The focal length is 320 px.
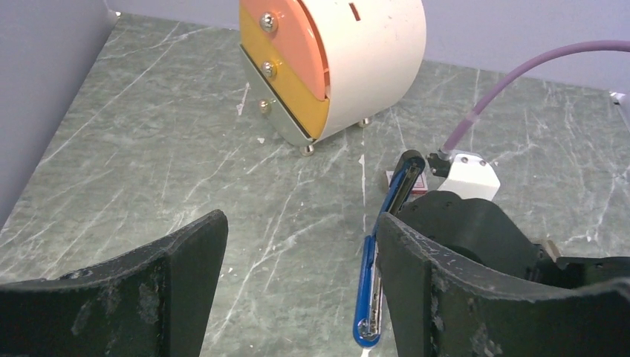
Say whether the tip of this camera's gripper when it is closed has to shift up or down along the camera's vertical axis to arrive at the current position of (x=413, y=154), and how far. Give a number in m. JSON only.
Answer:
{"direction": "up", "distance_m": 0.050}

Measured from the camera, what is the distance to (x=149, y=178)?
1.618 ft

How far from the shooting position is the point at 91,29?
593mm

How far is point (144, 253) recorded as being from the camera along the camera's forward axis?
9.2cm

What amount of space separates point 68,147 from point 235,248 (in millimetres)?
312

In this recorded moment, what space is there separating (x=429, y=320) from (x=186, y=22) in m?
0.746

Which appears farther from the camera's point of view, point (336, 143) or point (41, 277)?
point (336, 143)

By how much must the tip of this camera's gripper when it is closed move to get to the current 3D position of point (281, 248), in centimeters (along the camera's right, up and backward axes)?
(-4.2, -8.1, -32.1)

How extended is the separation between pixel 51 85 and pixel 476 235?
0.643m

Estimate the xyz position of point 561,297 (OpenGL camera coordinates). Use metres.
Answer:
(0.033, -0.016, -0.043)

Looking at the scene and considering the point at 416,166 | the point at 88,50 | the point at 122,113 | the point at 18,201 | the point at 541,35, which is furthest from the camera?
the point at 541,35

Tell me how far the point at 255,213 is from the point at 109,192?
219 mm

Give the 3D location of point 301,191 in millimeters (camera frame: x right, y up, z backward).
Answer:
(-21, -18, -518)

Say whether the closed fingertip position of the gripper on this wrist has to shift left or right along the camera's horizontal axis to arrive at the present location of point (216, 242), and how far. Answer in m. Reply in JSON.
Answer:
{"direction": "left", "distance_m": 0.035}

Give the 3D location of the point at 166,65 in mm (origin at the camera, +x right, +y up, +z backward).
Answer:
(-279, 218, -602)

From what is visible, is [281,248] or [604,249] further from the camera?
[604,249]

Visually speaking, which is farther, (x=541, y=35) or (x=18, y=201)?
(x=541, y=35)

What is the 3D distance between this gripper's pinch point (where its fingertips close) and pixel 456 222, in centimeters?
9.3

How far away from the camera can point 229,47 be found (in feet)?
2.118

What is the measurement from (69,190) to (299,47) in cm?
39.3

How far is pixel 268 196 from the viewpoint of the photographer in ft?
1.660

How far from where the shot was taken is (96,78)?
1.859ft

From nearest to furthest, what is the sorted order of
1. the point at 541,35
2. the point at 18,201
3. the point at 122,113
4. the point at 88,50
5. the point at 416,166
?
the point at 416,166, the point at 18,201, the point at 122,113, the point at 88,50, the point at 541,35

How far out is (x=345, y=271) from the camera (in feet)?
1.532

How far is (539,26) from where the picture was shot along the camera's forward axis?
63.1cm

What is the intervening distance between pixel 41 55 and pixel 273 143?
378mm

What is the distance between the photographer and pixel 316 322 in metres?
0.430
